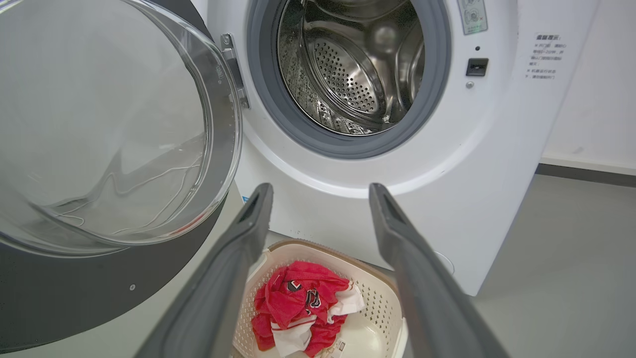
<question>Find how much deeper the spot at pixel 565,223 is than the spot at pixel 450,237 in this image.</question>
<answer>The spot at pixel 565,223 is 0.210 metres farther back.</answer>
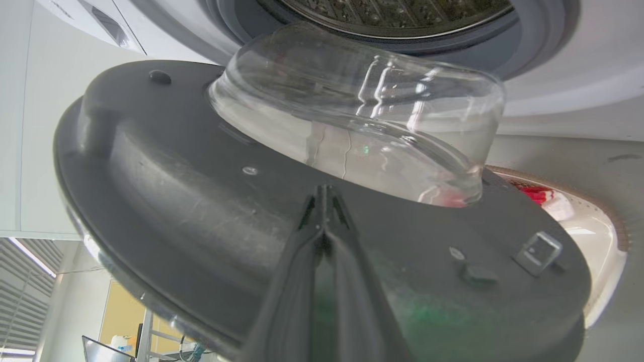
<question>Find how much deeper the spot at pixel 137,31 is than the spot at pixel 577,69 in this image.</question>
<answer>The spot at pixel 137,31 is 0.102 metres farther back.</answer>
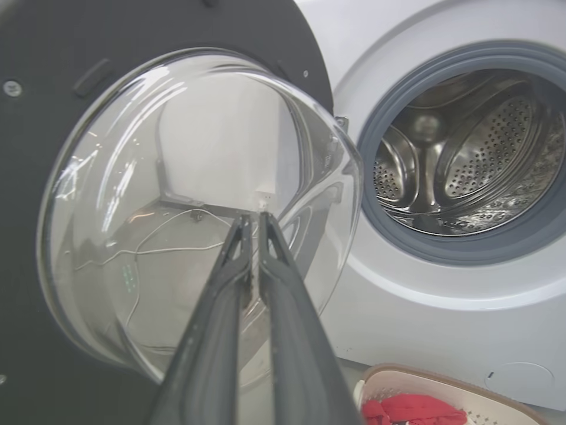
<question>Find how much deeper the spot at pixel 437,209 is than the spot at pixel 528,141 in this image.</question>
<answer>The spot at pixel 437,209 is 0.159 metres farther back.</answer>
